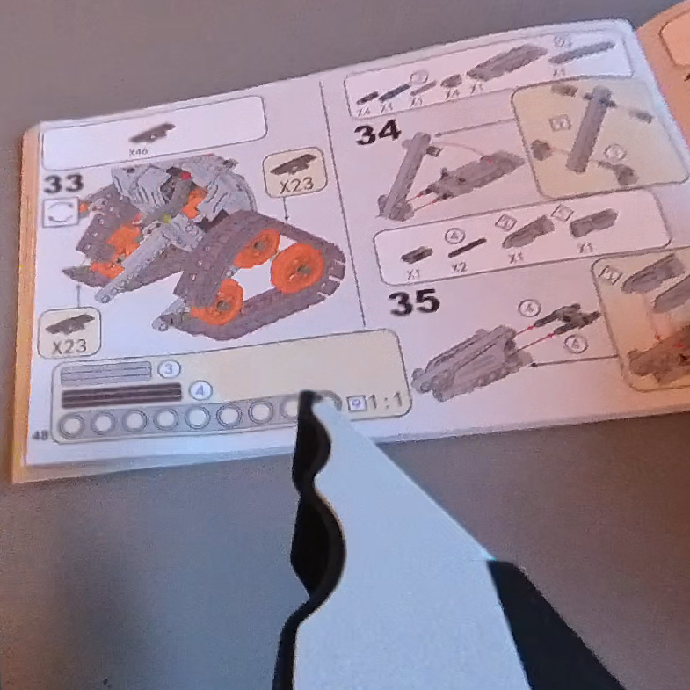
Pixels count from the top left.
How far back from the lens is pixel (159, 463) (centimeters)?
About 17.2 centimeters.
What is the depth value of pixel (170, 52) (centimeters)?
Roughly 25.4 centimeters.
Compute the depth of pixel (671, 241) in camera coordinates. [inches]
Its depth is about 8.6 inches.
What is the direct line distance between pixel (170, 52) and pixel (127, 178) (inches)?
My estimate is 2.3 inches.
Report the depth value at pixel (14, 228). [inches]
Close to 8.3 inches.
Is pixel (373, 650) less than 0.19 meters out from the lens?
Yes
